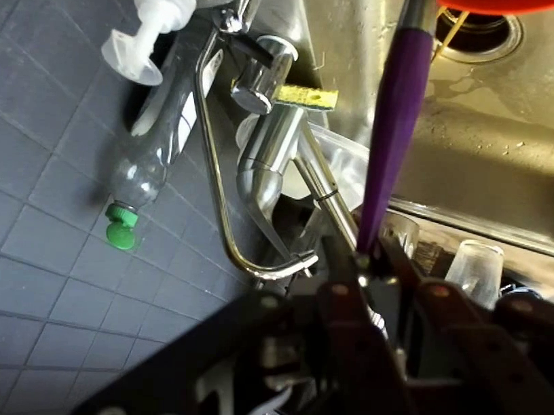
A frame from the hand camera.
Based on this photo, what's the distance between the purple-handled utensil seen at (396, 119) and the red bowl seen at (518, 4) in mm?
188mm.

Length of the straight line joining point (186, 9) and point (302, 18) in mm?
209mm.

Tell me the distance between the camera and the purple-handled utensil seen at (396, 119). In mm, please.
140mm.

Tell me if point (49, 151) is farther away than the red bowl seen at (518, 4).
Yes.

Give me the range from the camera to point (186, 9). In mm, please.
277mm.

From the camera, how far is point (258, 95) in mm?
485mm.

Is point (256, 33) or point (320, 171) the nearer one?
Point (256, 33).

